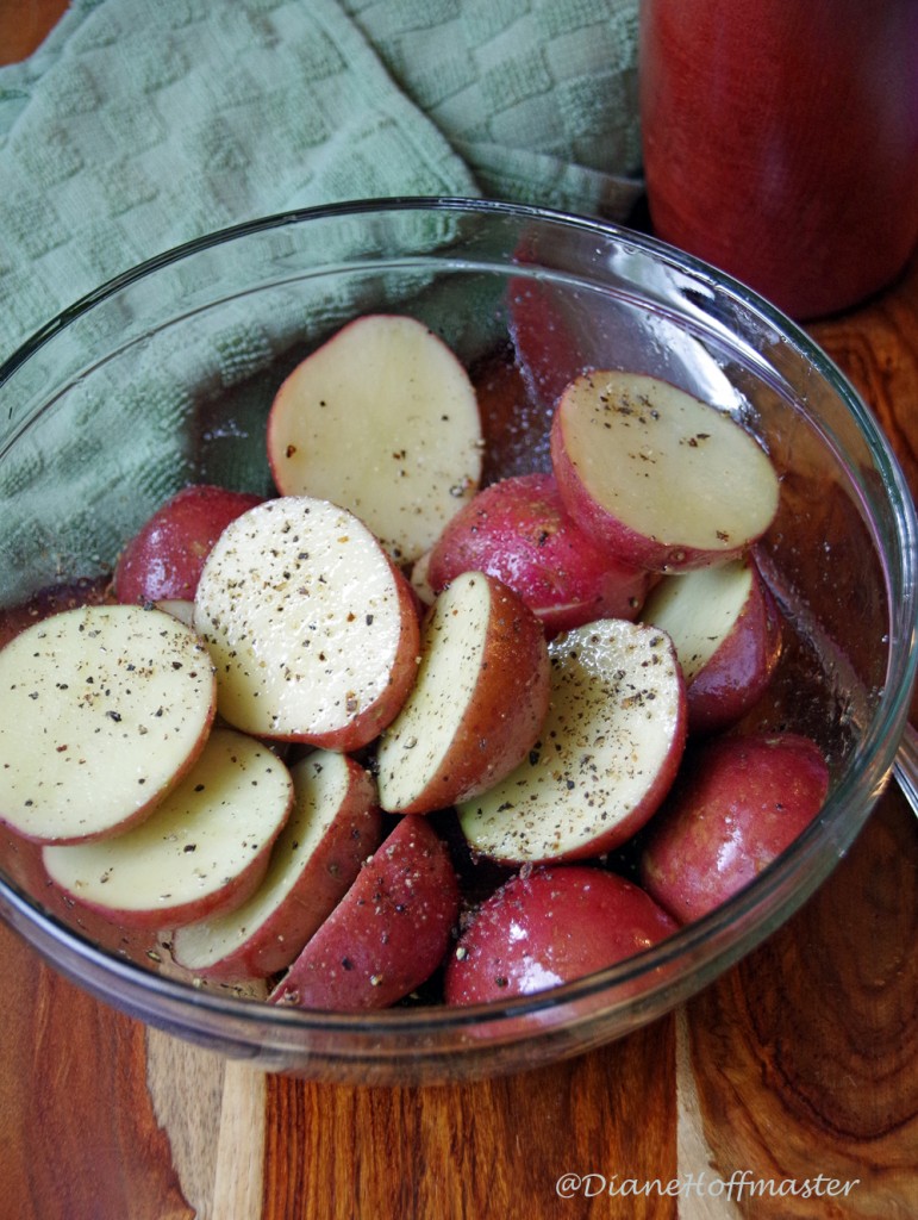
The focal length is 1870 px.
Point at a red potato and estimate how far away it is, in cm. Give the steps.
Pixel: (306, 624)
Opposite edges: (264, 503), (350, 749)
Size in pixels = sqrt((350 - 264)^2 + (749 - 503)^2) = 261 px
Physical size: about 5.5 cm
Depth = focal length * physical size / size in pixels = 1870 * 5.5 / 261 = 39.4 cm
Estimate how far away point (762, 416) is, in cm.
43.9
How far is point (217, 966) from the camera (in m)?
0.364
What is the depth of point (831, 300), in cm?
50.6
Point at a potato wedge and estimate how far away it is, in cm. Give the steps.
Pixel: (379, 430)
Opposite edges: (336, 336), (430, 543)
Size in pixels = sqrt((430 - 336)^2 + (543 - 336)^2) = 227 px
Physical size: about 5.4 cm
Depth = focal length * physical size / size in pixels = 1870 * 5.4 / 227 = 44.5 cm
